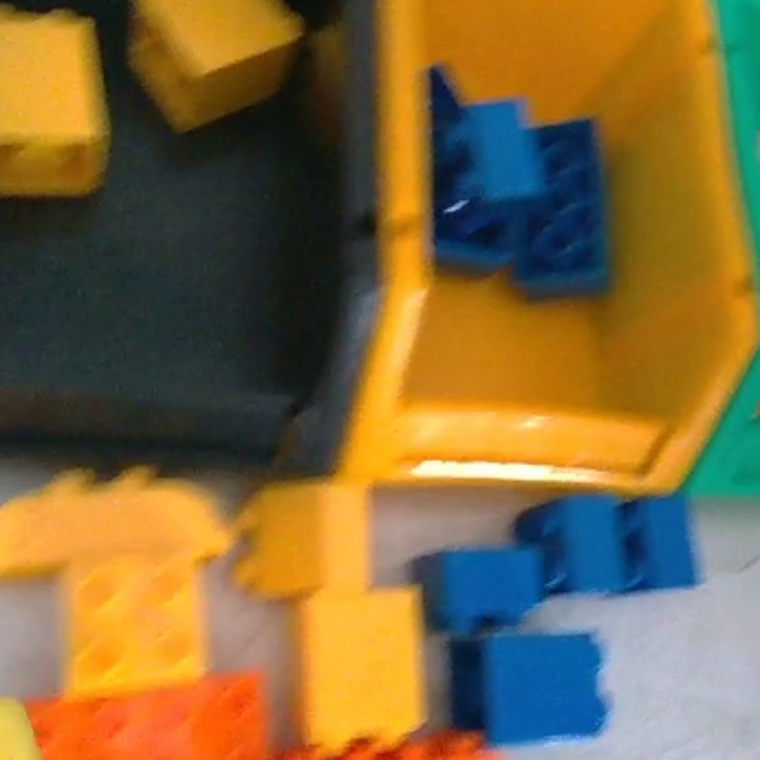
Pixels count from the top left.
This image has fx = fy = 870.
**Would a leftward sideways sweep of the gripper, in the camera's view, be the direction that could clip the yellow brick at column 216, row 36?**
yes

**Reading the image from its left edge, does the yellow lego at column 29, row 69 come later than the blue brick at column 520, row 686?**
no

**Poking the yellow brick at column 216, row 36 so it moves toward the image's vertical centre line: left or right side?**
left

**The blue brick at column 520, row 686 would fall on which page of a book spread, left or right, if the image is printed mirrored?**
left

